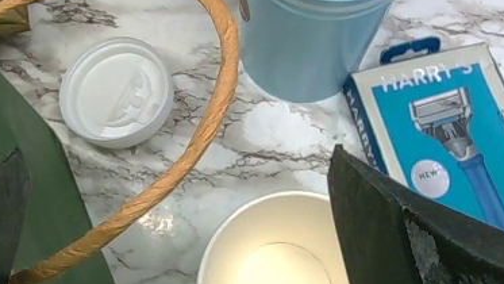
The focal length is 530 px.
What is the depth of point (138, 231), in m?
0.413
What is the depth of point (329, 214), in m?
0.253
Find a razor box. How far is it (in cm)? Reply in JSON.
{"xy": [435, 116], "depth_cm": 40.5}
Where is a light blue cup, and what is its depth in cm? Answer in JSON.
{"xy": [304, 45], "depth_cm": 35.6}
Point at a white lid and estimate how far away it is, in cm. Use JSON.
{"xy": [118, 89], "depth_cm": 43.6}
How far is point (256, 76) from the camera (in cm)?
44.2
